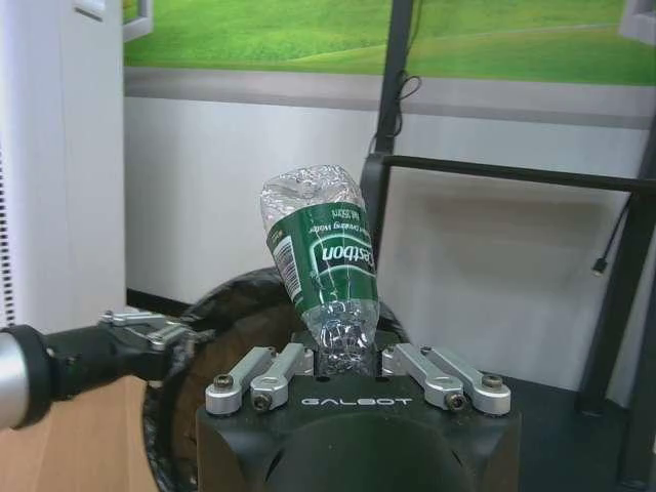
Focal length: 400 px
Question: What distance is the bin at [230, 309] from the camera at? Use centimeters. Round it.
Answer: 39

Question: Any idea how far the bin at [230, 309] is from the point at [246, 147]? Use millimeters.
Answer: 822

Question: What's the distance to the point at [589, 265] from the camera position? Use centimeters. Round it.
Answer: 91

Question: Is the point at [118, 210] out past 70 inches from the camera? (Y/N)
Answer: N

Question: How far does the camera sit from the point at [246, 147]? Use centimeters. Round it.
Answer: 113

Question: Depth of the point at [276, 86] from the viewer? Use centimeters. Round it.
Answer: 107

